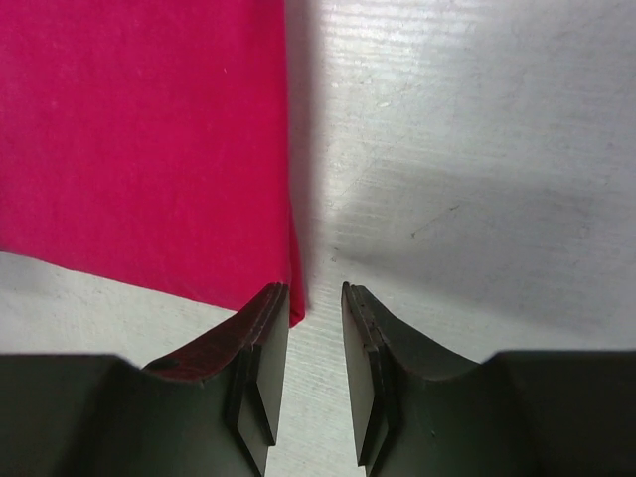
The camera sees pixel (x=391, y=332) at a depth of 9 cm.
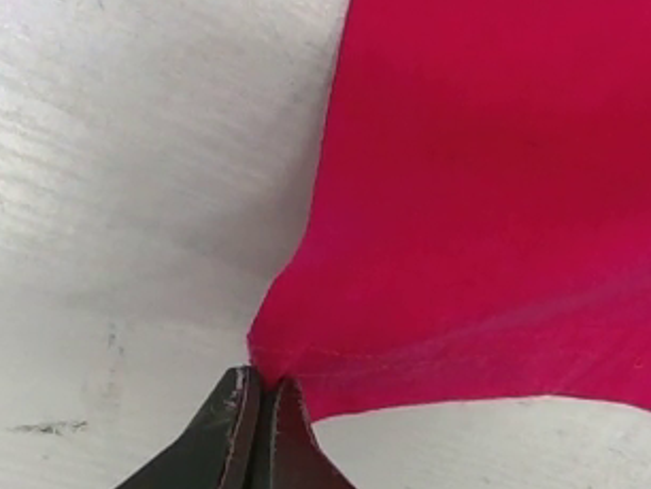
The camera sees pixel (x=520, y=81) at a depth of 19 cm.
